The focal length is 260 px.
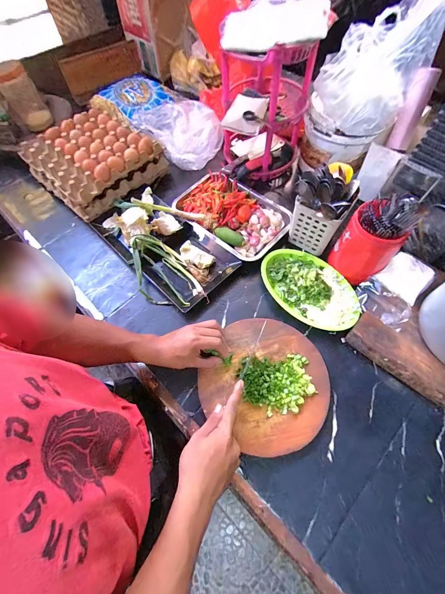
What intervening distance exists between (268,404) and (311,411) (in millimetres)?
81

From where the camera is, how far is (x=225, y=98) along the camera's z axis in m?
0.70

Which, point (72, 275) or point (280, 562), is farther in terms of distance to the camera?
point (280, 562)

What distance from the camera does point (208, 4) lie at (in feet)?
2.39

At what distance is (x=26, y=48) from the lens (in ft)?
4.86

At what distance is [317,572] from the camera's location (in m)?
0.40

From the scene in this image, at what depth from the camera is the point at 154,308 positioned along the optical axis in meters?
0.62

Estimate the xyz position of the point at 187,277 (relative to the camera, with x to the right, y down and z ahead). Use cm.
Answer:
(-8.8, -4.9, 64.3)

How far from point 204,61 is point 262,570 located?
1.90 m

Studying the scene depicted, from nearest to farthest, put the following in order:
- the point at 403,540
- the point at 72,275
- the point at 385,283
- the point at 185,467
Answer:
the point at 185,467, the point at 403,540, the point at 385,283, the point at 72,275

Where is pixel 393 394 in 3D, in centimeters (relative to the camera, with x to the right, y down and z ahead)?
(34.5, 19.7, 52.1)

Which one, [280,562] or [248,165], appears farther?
[280,562]

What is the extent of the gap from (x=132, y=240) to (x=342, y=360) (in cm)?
57.4

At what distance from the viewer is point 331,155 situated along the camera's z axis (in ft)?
2.31

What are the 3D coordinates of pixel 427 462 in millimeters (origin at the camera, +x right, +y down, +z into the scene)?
(371, 299, 466)

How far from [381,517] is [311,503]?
11.3 centimetres

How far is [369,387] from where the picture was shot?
52.6 cm

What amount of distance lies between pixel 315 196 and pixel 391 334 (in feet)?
1.10

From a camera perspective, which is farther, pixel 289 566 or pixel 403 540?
pixel 289 566

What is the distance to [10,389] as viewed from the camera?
1.401 feet

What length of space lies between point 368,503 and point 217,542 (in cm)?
93.6

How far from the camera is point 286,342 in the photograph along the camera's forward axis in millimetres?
555

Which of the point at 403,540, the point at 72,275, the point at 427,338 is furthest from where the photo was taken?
the point at 72,275
